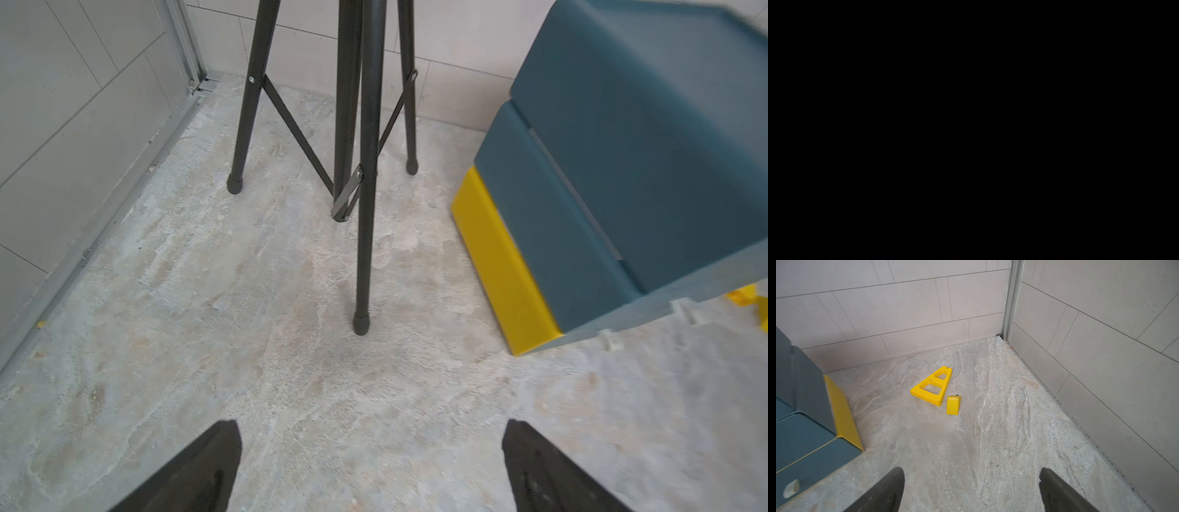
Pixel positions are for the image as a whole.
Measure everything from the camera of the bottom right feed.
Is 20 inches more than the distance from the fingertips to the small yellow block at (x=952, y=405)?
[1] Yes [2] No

[1]

